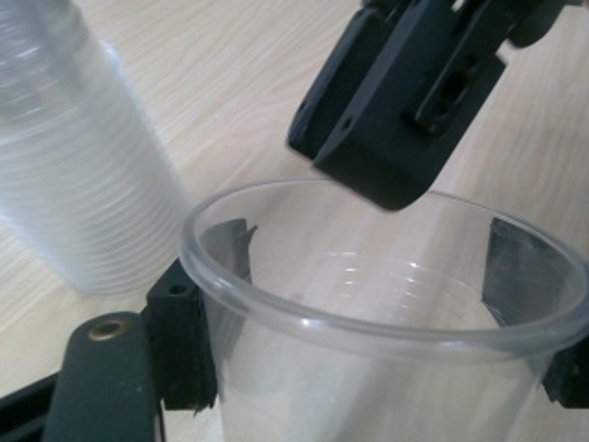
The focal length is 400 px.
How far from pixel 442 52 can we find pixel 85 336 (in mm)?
81

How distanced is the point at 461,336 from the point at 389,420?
0.019 meters

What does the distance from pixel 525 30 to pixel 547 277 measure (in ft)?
0.178

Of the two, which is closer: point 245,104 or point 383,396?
point 383,396

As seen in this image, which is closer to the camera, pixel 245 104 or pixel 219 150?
pixel 219 150

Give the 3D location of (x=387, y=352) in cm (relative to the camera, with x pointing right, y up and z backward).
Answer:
(1.3, -1.9, -5.7)

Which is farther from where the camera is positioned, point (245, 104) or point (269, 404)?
point (245, 104)

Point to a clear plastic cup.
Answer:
[381,304]

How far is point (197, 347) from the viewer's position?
0.252 feet

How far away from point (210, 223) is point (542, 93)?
263mm

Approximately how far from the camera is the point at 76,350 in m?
0.065

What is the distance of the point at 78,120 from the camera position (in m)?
0.143

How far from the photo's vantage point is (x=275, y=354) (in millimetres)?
65

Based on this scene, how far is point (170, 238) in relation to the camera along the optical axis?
19.7 centimetres

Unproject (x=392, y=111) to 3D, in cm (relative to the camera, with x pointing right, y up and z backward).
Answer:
(1.9, 2.1, -7.6)

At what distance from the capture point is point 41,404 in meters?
0.067

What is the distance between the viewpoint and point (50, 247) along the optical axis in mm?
176

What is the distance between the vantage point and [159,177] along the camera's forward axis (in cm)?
18.3
